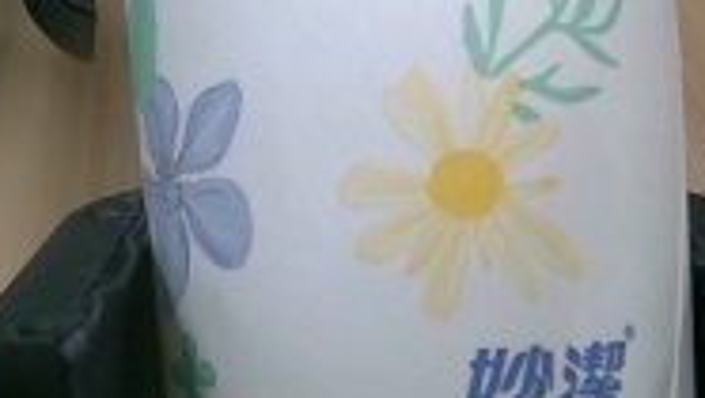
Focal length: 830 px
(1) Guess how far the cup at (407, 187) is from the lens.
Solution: 69 mm.
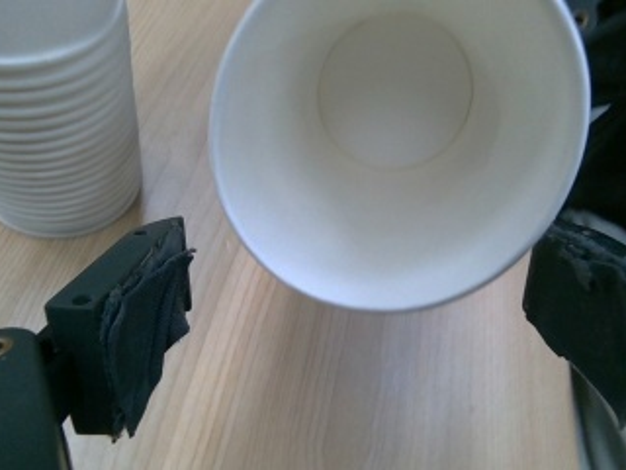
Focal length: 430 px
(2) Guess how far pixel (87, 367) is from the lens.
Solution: 69 mm.
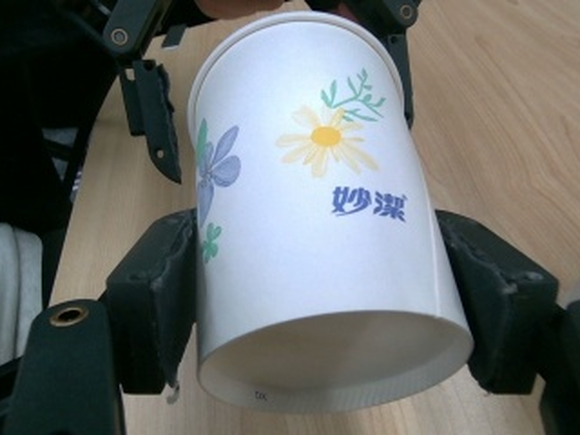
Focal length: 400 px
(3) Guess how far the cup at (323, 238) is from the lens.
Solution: 68 mm.
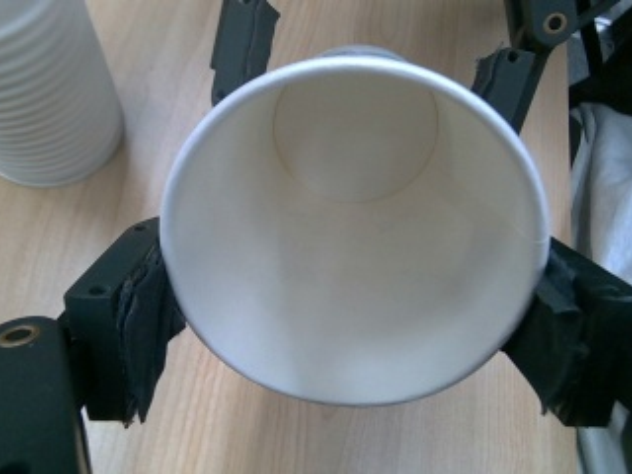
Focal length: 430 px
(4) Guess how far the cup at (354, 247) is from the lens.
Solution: 130 mm.
